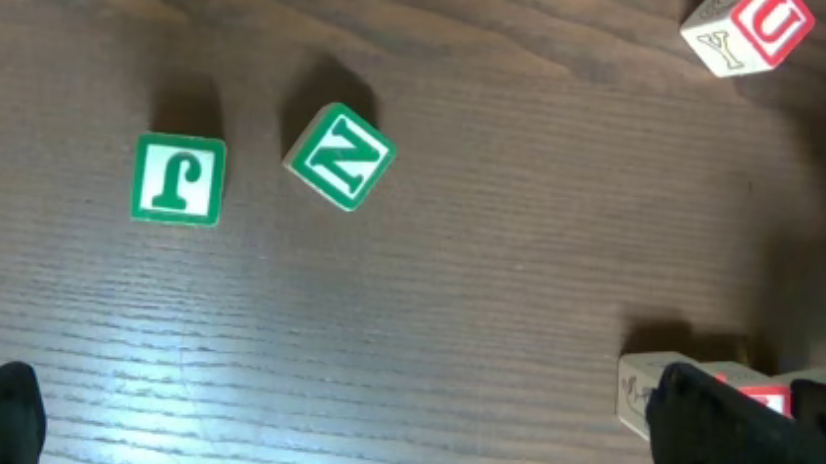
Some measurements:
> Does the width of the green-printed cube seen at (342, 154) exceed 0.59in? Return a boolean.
true
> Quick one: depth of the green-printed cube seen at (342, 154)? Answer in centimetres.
22.9cm
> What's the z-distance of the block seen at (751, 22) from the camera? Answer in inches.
10.0in
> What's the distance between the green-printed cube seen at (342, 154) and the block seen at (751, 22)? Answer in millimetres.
174mm
